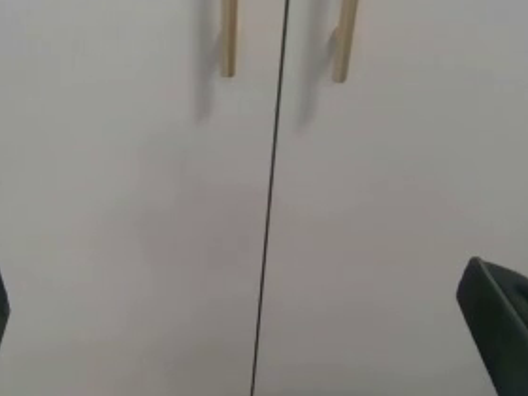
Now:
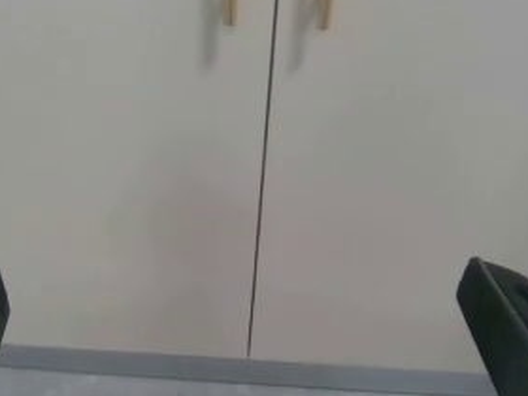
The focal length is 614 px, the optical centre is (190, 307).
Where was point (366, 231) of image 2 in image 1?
[384, 298]
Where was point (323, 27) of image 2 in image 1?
[339, 79]
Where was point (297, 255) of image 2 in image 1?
[304, 322]
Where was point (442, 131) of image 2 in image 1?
[475, 192]
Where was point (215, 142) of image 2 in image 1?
[212, 202]
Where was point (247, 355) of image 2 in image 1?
out of view
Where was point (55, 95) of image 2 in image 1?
[26, 150]
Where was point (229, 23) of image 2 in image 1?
[227, 74]
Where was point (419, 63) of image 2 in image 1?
[451, 117]
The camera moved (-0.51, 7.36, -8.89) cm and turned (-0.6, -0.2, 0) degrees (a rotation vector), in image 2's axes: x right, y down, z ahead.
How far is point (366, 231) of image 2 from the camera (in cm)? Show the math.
Same point in image 1: (384, 298)
Lens distortion: small
Corrected for the turn = (384, 298) rotated by (0.6, 0.2, 0) degrees = (386, 292)
Parallax in y = 292 - 231 = 61 px
Pixels from centre = 292 - 307 = -15 px
Depth = (focal length * move down - pixels from centre * move ahead) / parallax = (614 * 7.36 - (-15) * (-8.89)) / 61 = (4519.04 - 133.35) / 61 = 4385.69 / 61 = 71.9 cm
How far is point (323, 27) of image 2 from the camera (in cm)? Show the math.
Same point in image 1: (339, 79)
Lens distortion: small
Corrected for the turn = (339, 79) rotated by (0.6, 0.2, 0) degrees = (342, 71)
Parallax in y = 71 - 27 = 44 px
Pixels from centre = 71 - 307 = -236 px
Depth = (focal length * move down - pixels from centre * move ahead) / parallax = (614 * 7.36 - (-236) * (-8.89)) / 44 = (4519.04 - 2098.04) / 44 = 2421 / 44 = 55.0 cm
